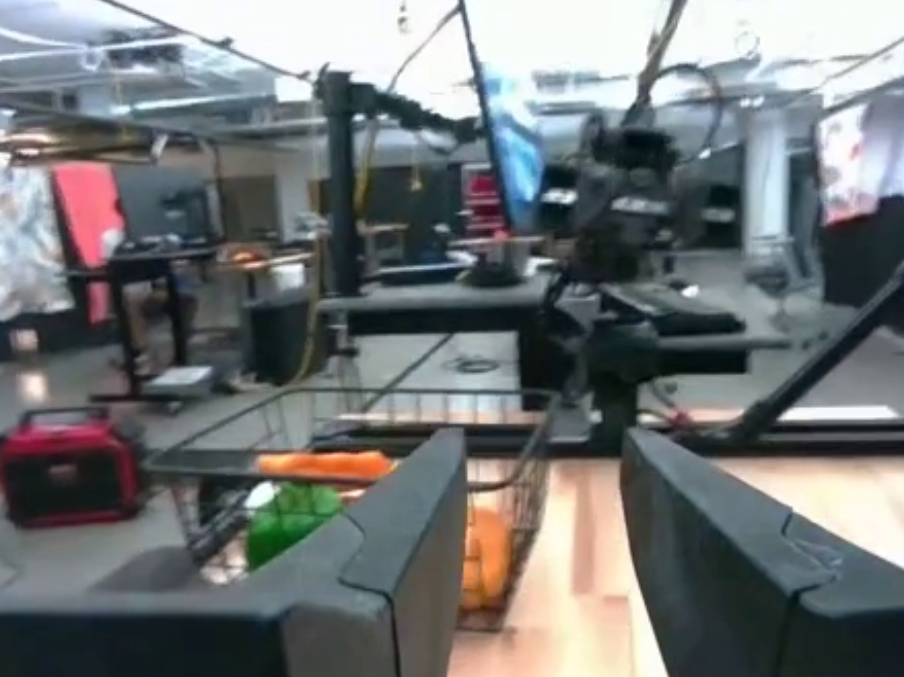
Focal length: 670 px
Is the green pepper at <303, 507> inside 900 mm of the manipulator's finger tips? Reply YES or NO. YES
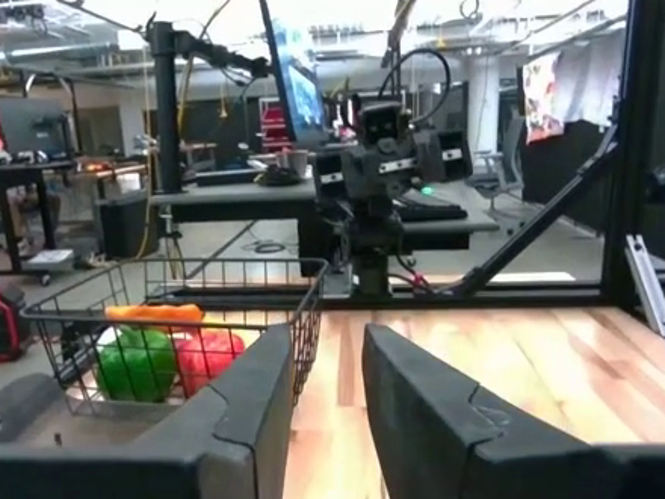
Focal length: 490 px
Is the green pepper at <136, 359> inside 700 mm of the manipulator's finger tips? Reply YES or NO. YES
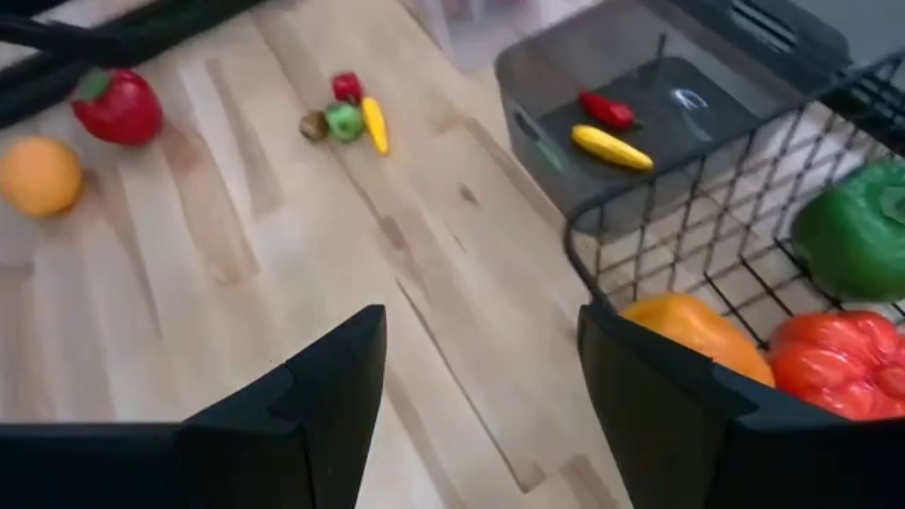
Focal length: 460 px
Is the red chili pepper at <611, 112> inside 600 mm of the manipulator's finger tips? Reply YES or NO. YES
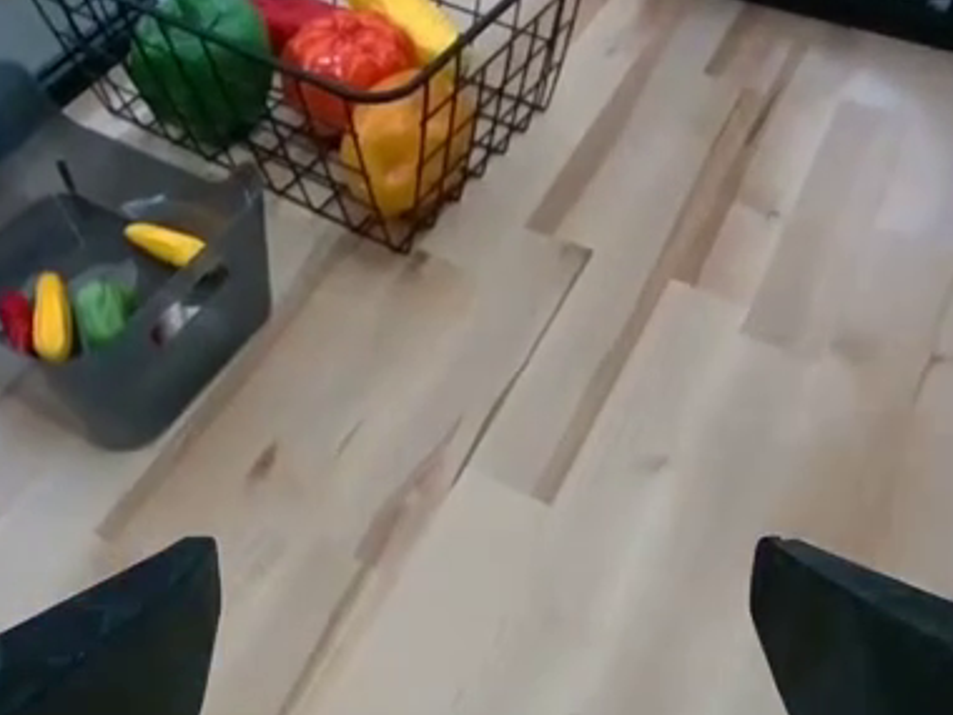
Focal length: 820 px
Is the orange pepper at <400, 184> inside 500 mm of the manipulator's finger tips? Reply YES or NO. YES
